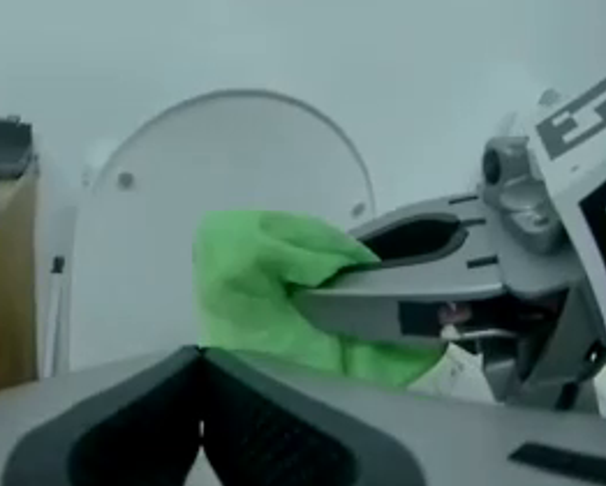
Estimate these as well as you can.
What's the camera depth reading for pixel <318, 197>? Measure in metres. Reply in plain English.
Roughly 0.397 m from the viewpoint.

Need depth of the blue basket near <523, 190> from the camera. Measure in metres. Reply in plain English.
I don't see the blue basket anywhere in the frame.

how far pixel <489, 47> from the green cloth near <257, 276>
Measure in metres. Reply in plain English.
That's roughly 0.835 m.

